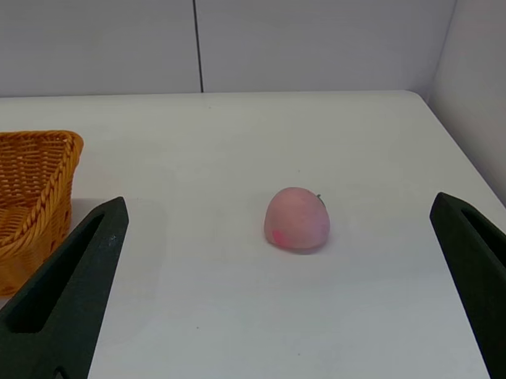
* **the peach - width (cm):** 6
